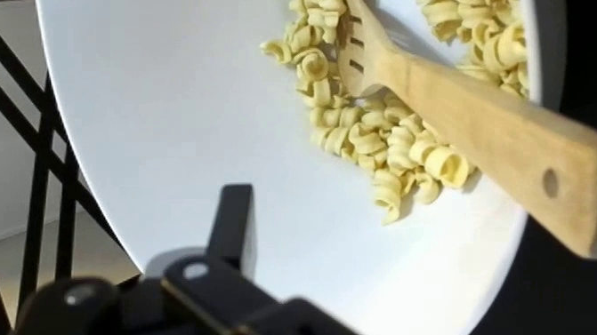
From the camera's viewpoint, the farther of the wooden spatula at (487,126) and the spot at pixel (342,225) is the spot at pixel (342,225).
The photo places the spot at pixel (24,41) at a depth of 33.4 inches.
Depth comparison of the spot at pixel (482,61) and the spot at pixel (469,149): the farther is the spot at pixel (482,61).
